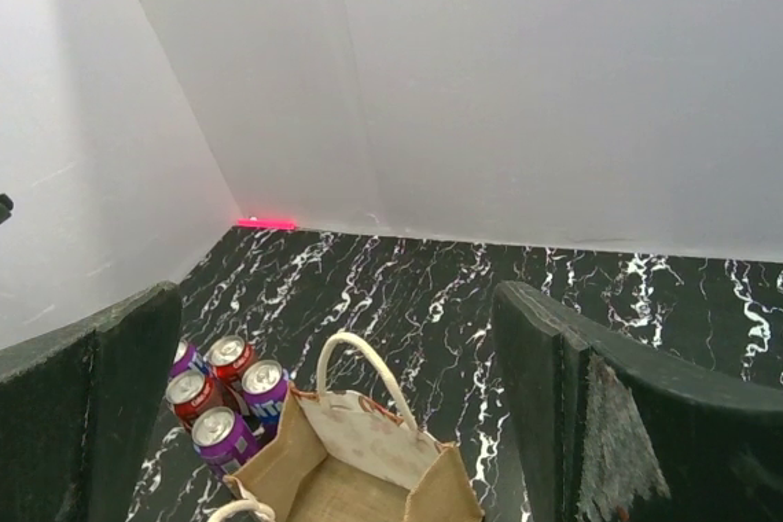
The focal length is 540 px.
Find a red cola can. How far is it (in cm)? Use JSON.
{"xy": [193, 392], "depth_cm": 70.6}
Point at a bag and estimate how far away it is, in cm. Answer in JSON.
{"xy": [348, 481], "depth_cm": 66.6}
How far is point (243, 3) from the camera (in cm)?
92.2
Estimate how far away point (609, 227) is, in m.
0.863
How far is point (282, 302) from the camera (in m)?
0.984
